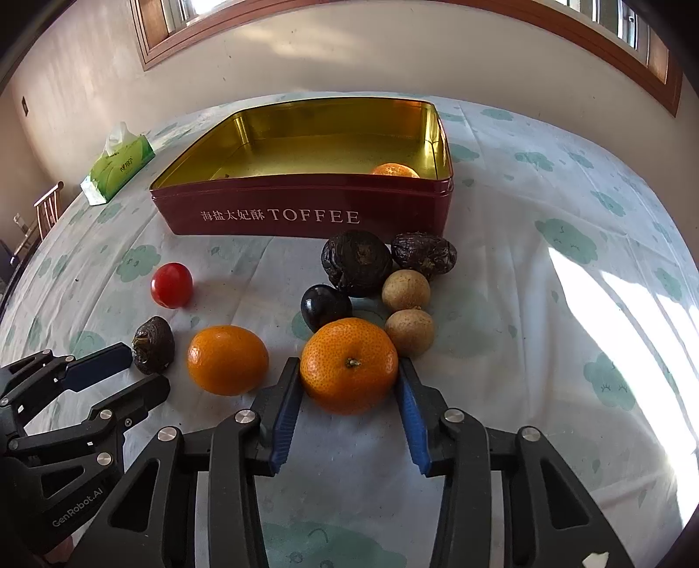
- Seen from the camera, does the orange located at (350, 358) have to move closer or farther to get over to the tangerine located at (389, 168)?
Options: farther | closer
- farther
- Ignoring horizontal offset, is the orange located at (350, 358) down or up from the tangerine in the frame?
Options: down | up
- down
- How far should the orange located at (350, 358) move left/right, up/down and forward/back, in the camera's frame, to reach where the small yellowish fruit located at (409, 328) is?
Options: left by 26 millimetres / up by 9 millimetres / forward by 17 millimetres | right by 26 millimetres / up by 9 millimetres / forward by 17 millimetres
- right by 26 millimetres / up by 9 millimetres / forward by 17 millimetres
